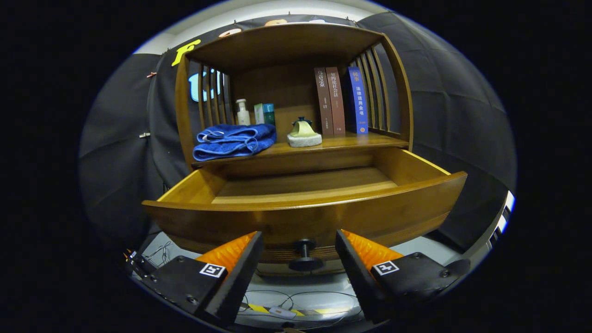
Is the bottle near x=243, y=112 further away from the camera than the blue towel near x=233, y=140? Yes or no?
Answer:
yes
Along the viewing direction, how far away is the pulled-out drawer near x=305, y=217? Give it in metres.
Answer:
0.130 m
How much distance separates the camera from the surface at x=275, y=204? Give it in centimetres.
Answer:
13.2 cm
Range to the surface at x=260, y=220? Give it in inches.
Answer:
5.2 in
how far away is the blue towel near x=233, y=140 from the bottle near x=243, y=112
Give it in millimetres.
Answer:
251 mm
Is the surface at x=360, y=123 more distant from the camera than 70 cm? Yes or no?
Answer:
no
